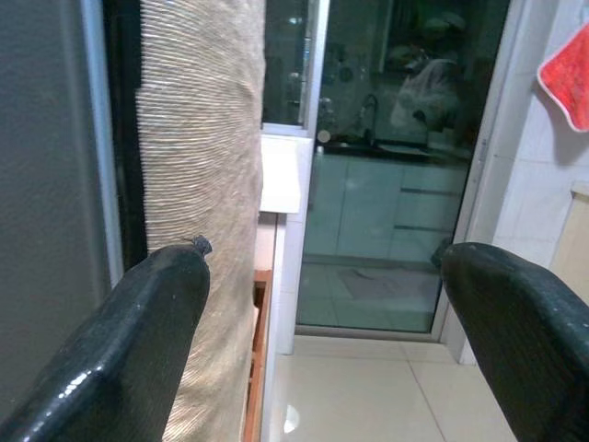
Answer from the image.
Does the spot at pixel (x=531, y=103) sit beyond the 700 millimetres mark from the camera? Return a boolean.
True
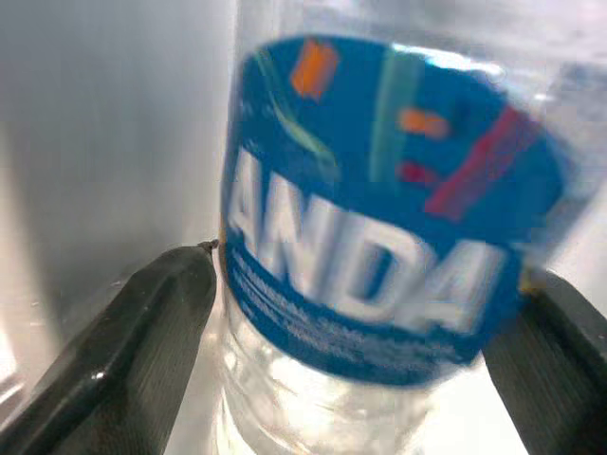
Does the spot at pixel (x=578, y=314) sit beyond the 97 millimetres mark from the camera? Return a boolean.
False
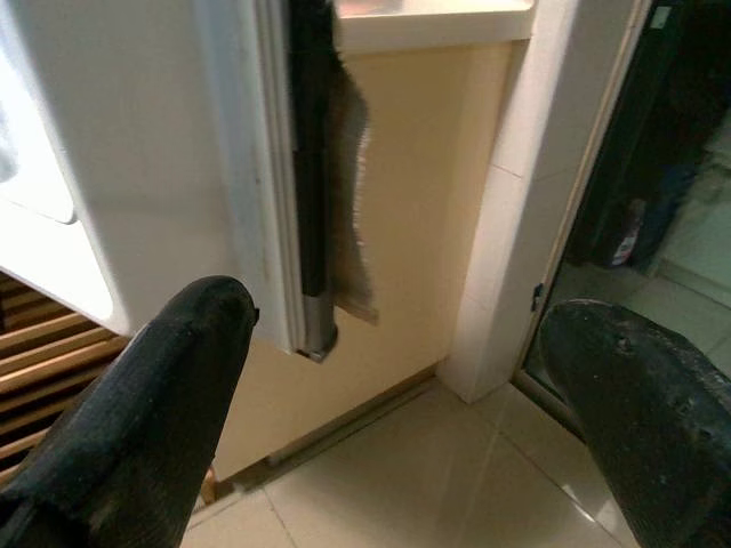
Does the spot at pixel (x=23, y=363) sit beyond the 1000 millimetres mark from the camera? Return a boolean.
False
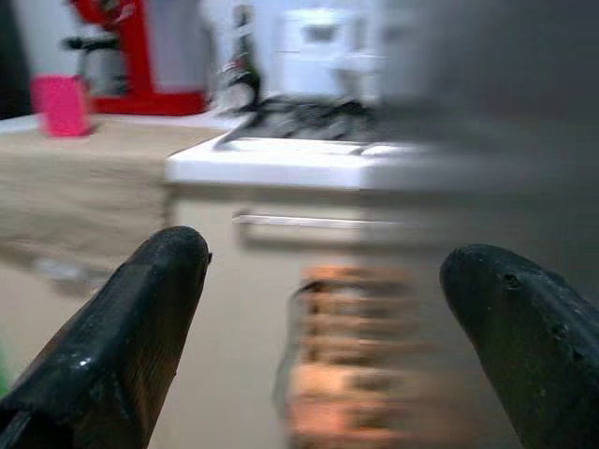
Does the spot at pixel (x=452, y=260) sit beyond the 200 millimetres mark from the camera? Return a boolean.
False
